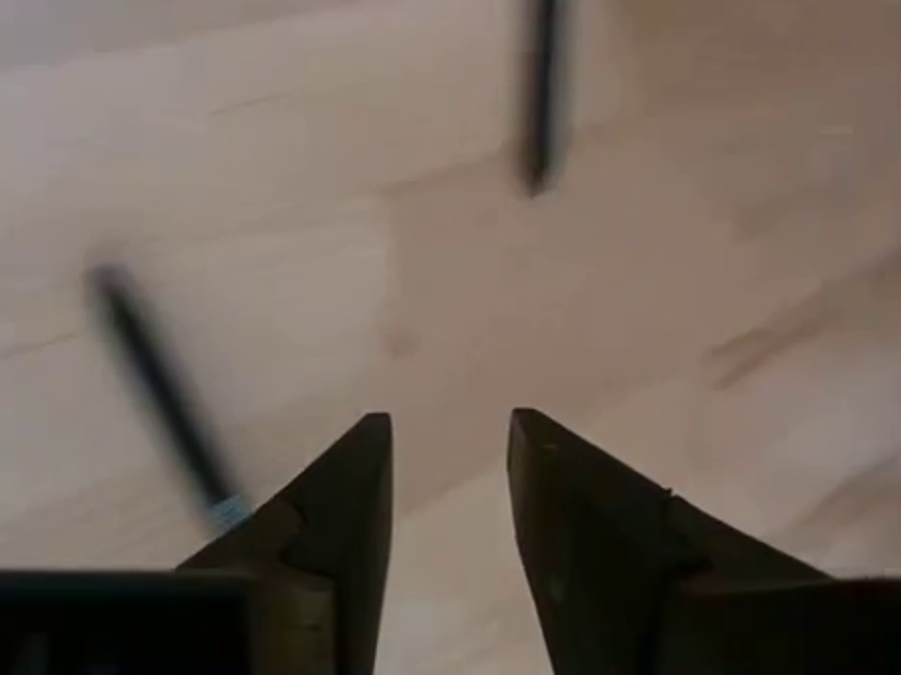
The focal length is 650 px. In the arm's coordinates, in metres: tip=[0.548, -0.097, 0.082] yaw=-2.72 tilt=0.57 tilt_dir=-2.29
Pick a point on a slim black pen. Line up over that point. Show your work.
Slim black pen: at (164, 395)
Spot straight below the gripper: (266, 366)
Offset right in the image: about -0.028 m
Offset up in the image: about -0.005 m
Image right, in the arm's axes = (cos(yaw), sin(yaw)) = (cos(-2.72), sin(-2.72)) = (-0.912, -0.409)
Image up, in the arm's axes = (-sin(yaw), cos(yaw)) = (0.409, -0.912)
Move = offset right * image right + offset up * image up = -0.028 * (-0.912, -0.409) + (-0.005) * (0.409, -0.912) = (0.023, 0.016) m
New position = tip + move = (0.548, -0.097) + (0.023, 0.016) = (0.571, -0.081) m
Distance to move = sqrt(0.023^2 + 0.016^2) = 0.028 m
Lined up to begin with (within 0.02 m)? 0.028 >= 0.02, so no
